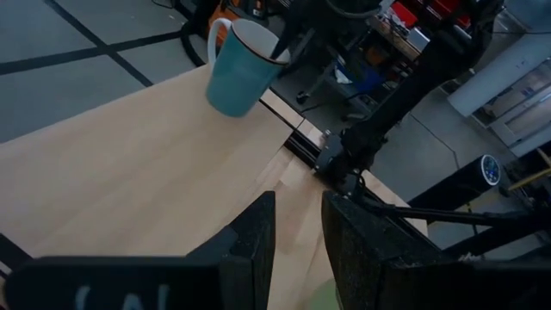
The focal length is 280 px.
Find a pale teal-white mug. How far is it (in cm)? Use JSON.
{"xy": [245, 71], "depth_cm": 38.6}
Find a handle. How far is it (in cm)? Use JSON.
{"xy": [225, 21], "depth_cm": 36.5}
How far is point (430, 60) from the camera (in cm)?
51.0
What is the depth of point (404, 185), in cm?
277.9
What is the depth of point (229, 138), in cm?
40.7
